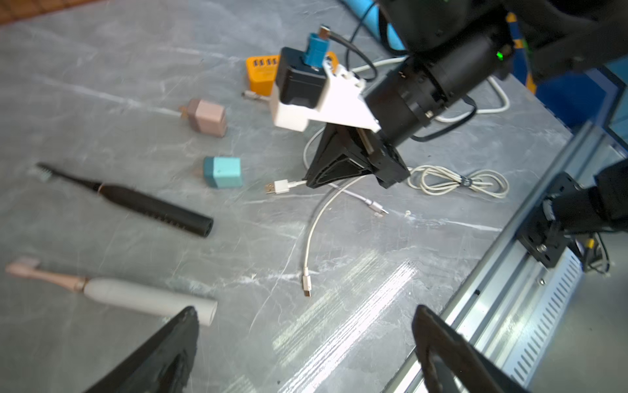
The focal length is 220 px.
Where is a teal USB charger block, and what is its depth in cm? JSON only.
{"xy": [221, 168], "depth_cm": 27.5}
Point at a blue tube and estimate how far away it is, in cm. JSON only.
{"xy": [371, 25], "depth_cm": 46.2}
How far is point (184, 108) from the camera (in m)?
0.339
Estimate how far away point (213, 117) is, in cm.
29.9
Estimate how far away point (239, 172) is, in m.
0.281
